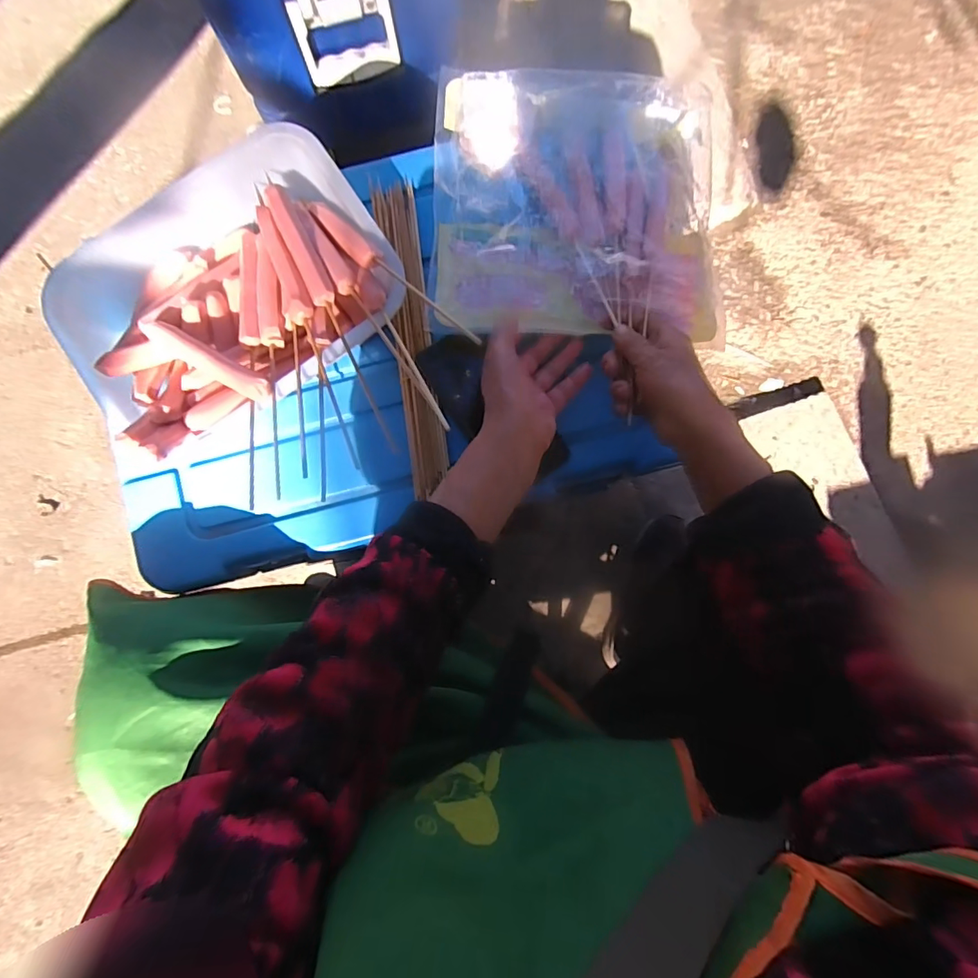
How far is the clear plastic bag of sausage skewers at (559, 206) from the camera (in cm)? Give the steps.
Endpoints: (433, 203), (711, 203)
True size: about 26.1 cm
Size in the image = 711 - 433 = 278 px
Focal length: about 480 px
Depth = focal length * true size / size in the image = 480 * 26.1 / 278 = 45.1 cm
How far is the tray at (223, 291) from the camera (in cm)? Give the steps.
Endpoints: (84, 385), (360, 201)
True size: about 29.4 cm
Size in the image = sqrt((360 - 84)^2 + (385 - 201)^2) = 332 px
Depth = focal length * true size / size in the image = 480 * 29.4 / 332 = 42.5 cm
